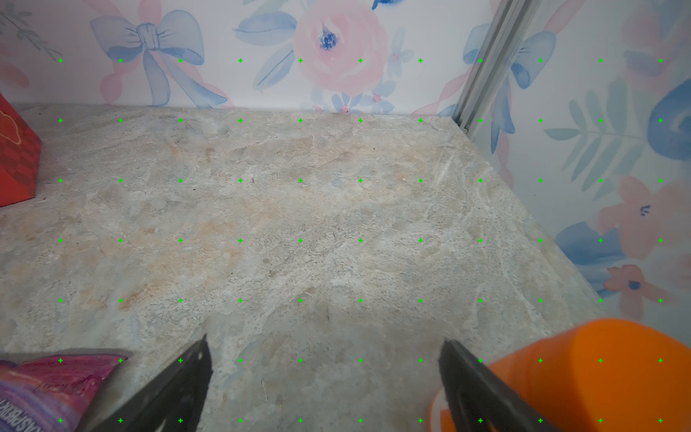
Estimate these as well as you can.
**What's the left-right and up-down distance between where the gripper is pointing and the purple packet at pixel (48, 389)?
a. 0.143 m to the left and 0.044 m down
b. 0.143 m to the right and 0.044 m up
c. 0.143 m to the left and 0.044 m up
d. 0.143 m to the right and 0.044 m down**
a. 0.143 m to the left and 0.044 m down

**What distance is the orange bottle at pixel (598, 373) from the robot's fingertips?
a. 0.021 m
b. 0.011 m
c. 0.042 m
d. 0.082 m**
d. 0.082 m

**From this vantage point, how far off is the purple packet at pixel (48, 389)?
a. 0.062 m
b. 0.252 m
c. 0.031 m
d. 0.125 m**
d. 0.125 m

